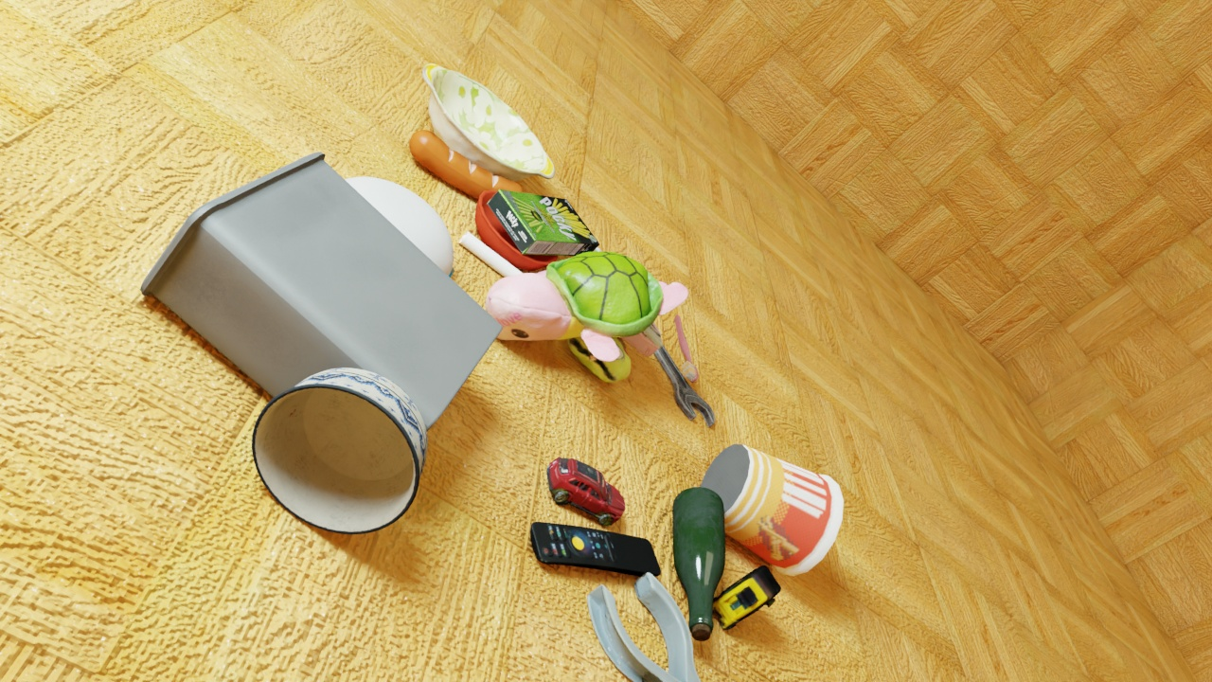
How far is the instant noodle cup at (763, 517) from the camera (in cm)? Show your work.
Endpoints: (701, 484), (838, 534)
Physical size ≈ 16.6 cm
Size in pixels = √((838 - 701)² + (534 - 484)²) = 146 px
Focal length ≈ 870 px
Depth = focal length · physical size / size in pixels = 870 · 16.6 / 146 = 98.9 cm
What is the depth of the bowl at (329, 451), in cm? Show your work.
Endpoints: (252, 448), (426, 448)
Physical size ≈ 12.1 cm
Size in pixels = 426 - 252 = 174 px
Depth = focal length · physical size / size in pixels = 870 · 12.1 / 174 = 60.5 cm
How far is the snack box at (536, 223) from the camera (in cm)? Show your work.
Endpoints: (488, 202), (598, 244)
Physical size ≈ 14.7 cm
Size in pixels = √((598 - 488)² + (244 - 202)²) = 118 px
Depth = focal length · physical size / size in pixels = 870 · 14.7 / 118 = 108.4 cm
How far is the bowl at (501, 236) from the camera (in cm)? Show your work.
Endpoints: (477, 198), (544, 268)
Physical size ≈ 11.9 cm
Size in pixels = √((544 - 477)² + (268 - 198)²) = 97 px
Depth = focal length · physical size / size in pixels = 870 · 11.9 / 97 = 106.7 cm
